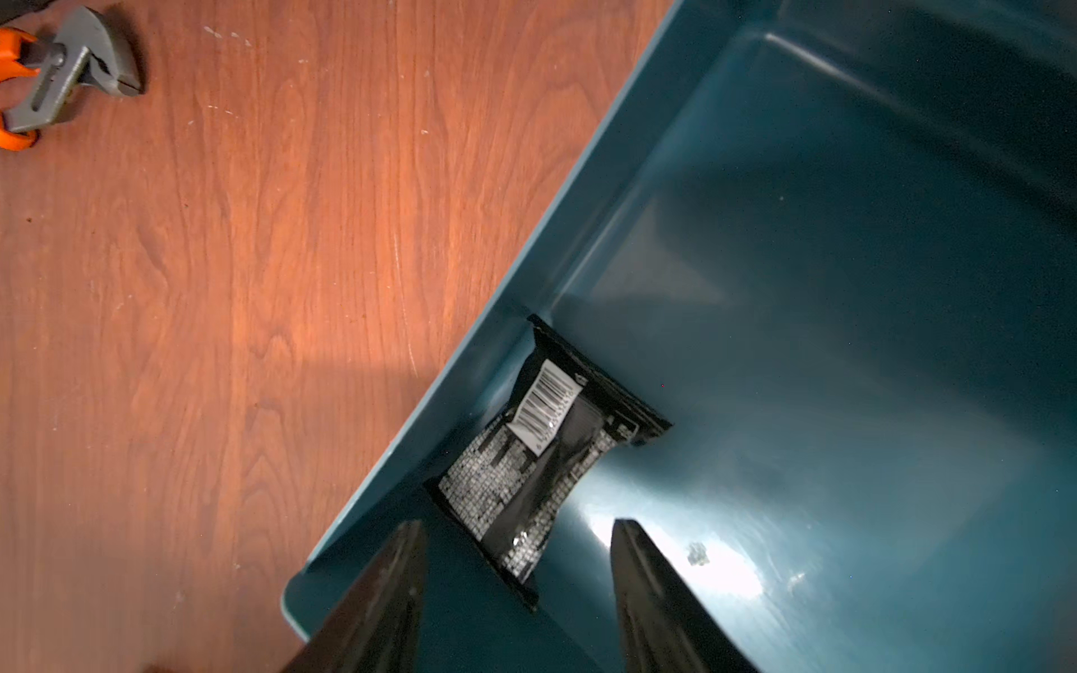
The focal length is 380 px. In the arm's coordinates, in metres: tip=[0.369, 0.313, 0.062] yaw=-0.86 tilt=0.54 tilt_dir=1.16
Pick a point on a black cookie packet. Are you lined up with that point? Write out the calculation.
Black cookie packet: pixel (570, 412)
Where the gripper would land: (546, 508)
Gap right in the image ≈ 0.007 m
Gap up in the image ≈ 0.028 m
Image right, in the arm's axes = (cos(yaw), sin(yaw)) = (cos(-0.86), sin(-0.86)) = (0.652, -0.758)
Image up, in the arm's axes = (-sin(yaw), cos(yaw)) = (0.758, 0.652)
Move = gap right * image right + gap up * image up = 0.007 * (0.652, -0.758) + 0.028 * (0.758, 0.652) = (0.026, 0.013) m
Goal = tip + move = (0.369, 0.313) + (0.026, 0.013) = (0.395, 0.326) m
Distance to move = sqrt(0.026^2 + 0.013^2) = 0.029 m
Lined up (within 0.02 m)? 0.029 >= 0.02, so no
